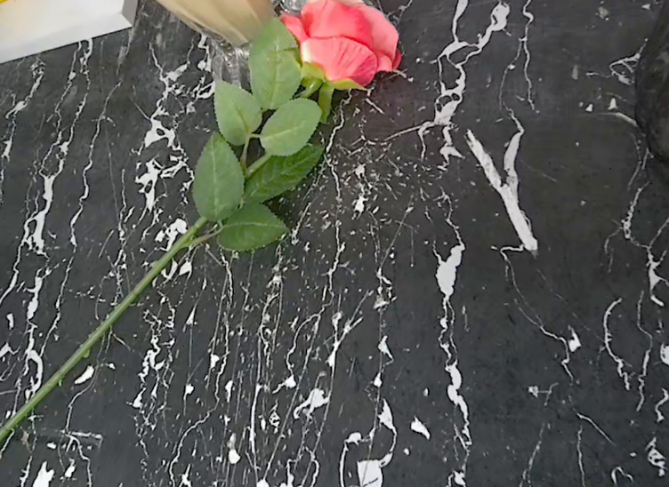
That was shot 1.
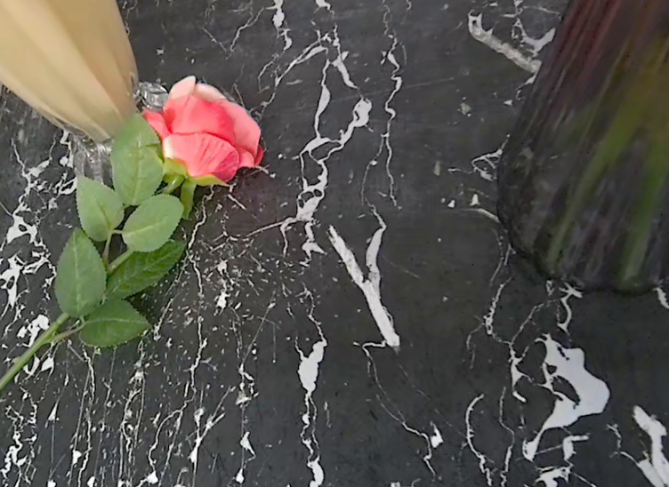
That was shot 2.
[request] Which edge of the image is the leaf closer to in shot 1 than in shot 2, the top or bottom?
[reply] top
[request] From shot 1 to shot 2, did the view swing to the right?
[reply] yes
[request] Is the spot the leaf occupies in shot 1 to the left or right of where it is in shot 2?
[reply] right
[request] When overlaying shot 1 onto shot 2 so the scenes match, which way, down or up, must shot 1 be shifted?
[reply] down
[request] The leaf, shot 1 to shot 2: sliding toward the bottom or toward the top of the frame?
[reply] toward the bottom
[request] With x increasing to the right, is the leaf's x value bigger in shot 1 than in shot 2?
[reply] yes
